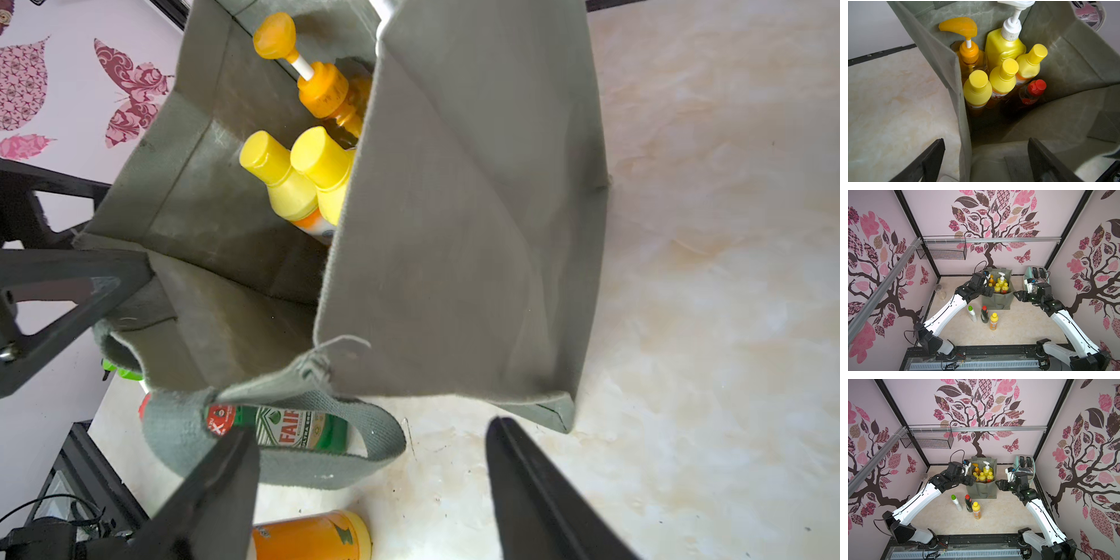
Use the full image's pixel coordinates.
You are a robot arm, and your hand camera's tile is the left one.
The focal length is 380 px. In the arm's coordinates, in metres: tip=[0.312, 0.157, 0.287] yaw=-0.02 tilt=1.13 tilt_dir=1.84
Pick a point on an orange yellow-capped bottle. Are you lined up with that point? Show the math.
Orange yellow-capped bottle: pixel (306, 546)
Spot straight below the gripper: (561, 483)
Error right in the picture ≈ -0.173 m
Error up in the picture ≈ -0.038 m
Picture right, in the arm's axes = (cos(yaw), sin(yaw)) = (cos(-0.02), sin(-0.02)) = (1.000, -0.020)
Picture up, in the arm's axes = (-sin(yaw), cos(yaw)) = (0.020, 1.000)
Move = error right * picture right + error up * picture up = -0.173 * (1.000, -0.020) + (-0.038) * (0.020, 1.000) = (-0.174, -0.035) m
Goal = tip + move = (0.312, 0.157) + (-0.174, -0.035) = (0.138, 0.122) m
Length of the move = sqrt((-0.174)^2 + (-0.035)^2) = 0.177 m
Lined up (within 0.02 m)? 0.177 >= 0.02, so no
